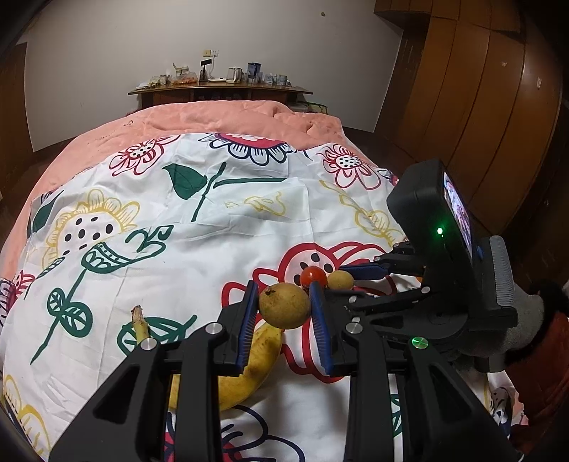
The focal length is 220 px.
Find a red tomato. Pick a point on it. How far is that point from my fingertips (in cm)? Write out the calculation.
Where the fingertips would meet: pixel (281, 290), depth ≈ 13.1 cm
Red tomato: pixel (311, 273), depth ≈ 21.5 cm
Ahead = object depth − fingertip depth = 21.5 − 13.1 = 8.4 cm
Right of the fingertips ≈ 2.9 cm
Down from the fingertips ≈ 0.6 cm
Total distance = √(ahead² + right² + down²) = √(8.4² + 2.9² + 0.6²) = 8.9 cm
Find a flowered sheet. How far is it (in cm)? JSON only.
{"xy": [169, 226], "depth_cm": 23.0}
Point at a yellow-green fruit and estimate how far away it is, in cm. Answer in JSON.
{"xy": [283, 304], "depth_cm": 10.6}
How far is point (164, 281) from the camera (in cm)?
17.4
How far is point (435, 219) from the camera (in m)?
0.085
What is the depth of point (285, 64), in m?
2.160
